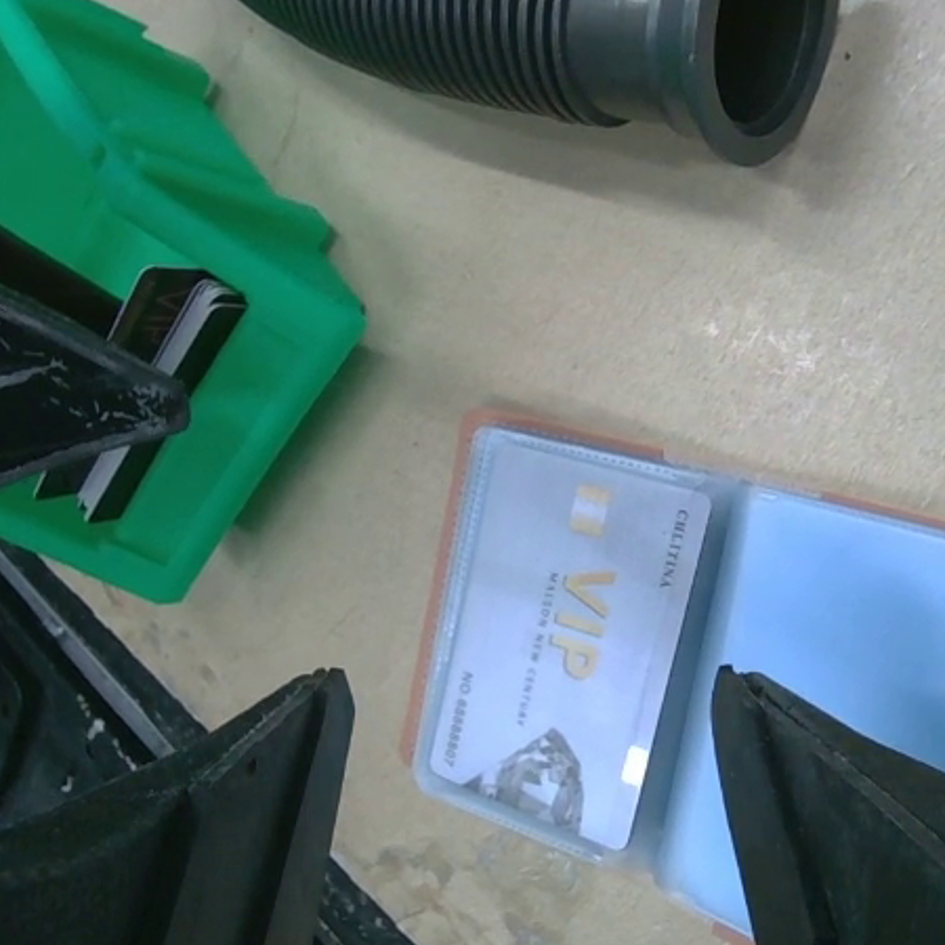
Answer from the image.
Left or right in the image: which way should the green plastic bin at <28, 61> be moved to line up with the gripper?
right

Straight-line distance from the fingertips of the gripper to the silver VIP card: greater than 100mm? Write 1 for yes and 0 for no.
0

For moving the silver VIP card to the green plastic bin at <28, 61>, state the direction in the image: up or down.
up

